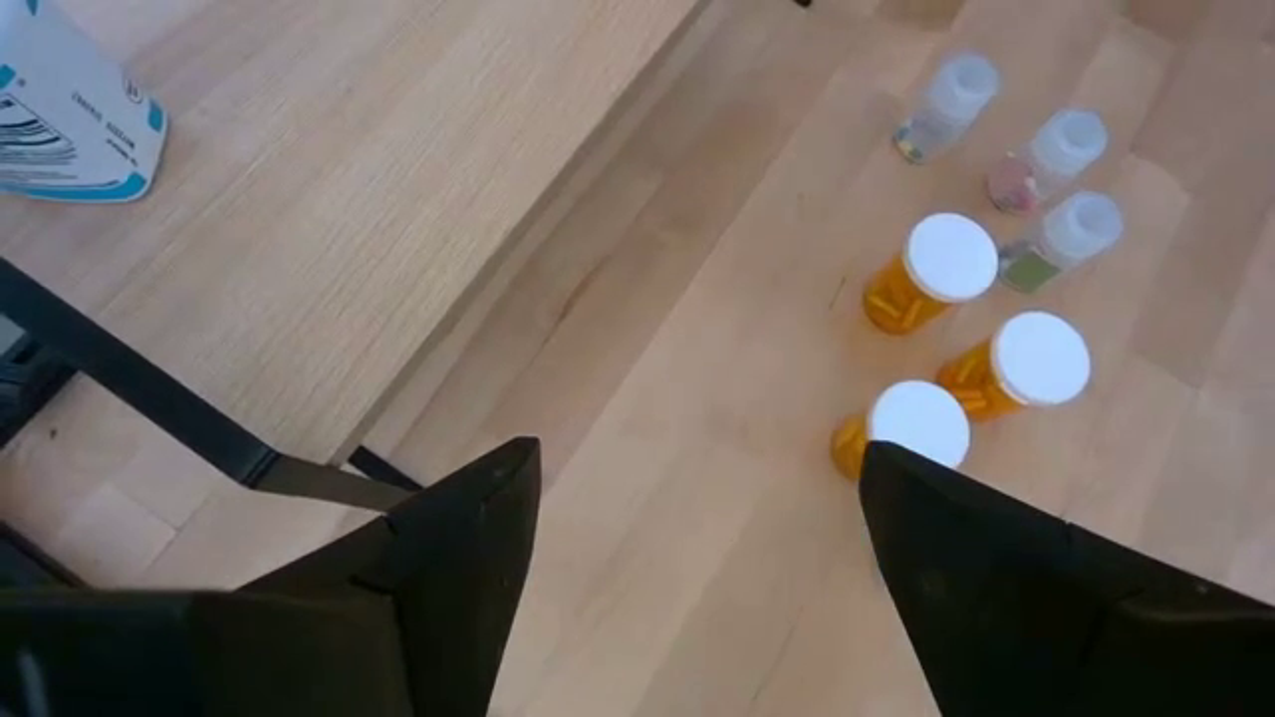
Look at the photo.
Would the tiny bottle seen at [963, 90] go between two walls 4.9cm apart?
Yes

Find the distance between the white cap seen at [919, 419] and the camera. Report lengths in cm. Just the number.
28

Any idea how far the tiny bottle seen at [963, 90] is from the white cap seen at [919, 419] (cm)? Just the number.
19

